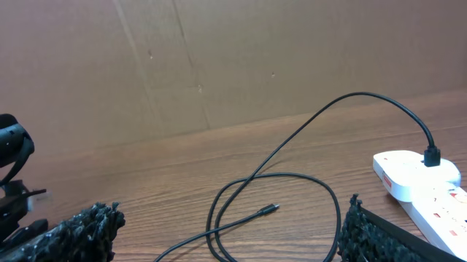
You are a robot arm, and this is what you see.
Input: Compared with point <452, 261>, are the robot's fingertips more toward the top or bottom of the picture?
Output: top
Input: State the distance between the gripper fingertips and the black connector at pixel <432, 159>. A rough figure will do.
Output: 11 inches
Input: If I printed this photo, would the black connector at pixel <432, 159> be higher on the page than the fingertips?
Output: yes
